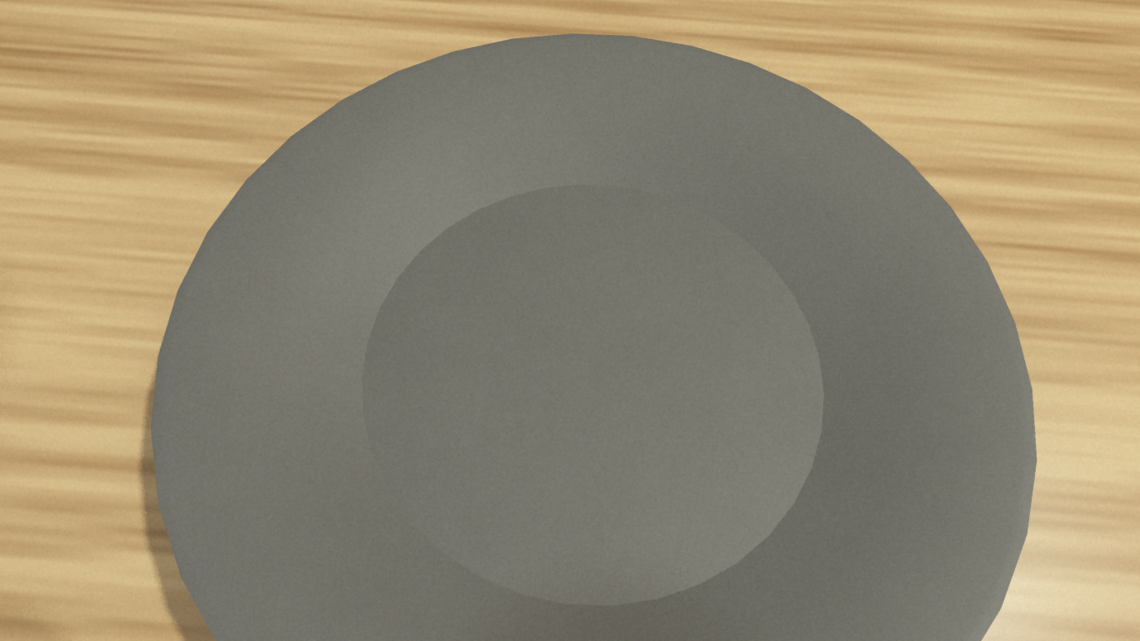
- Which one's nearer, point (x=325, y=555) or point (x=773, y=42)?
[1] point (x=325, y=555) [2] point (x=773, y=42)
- [1] point (x=325, y=555)
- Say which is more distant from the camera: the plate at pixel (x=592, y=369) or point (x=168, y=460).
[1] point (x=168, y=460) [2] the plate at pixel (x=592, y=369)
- [2] the plate at pixel (x=592, y=369)
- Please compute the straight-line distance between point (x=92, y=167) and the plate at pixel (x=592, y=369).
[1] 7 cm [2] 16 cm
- [2] 16 cm
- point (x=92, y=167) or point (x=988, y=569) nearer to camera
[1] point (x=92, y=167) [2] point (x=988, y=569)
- [2] point (x=988, y=569)
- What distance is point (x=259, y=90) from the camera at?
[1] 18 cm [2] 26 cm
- [2] 26 cm
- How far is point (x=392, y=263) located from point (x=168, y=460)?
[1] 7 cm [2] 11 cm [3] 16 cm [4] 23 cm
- [1] 7 cm
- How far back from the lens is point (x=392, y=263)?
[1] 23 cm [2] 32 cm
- [1] 23 cm
